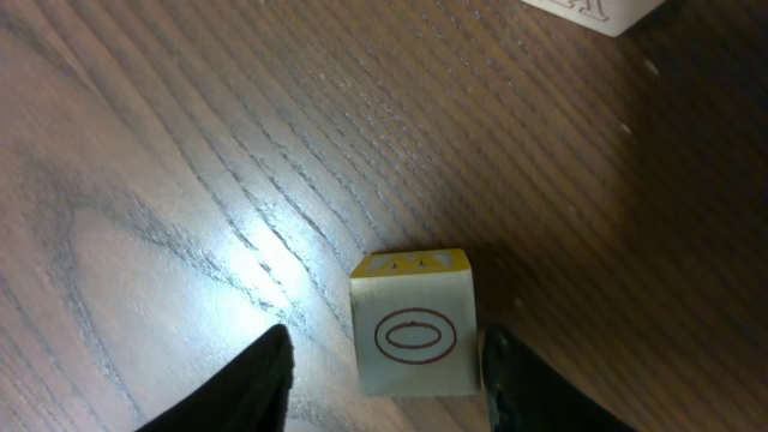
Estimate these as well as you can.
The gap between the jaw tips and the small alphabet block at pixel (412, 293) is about 1.8 centimeters.
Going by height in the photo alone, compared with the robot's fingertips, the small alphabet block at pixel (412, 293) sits higher.
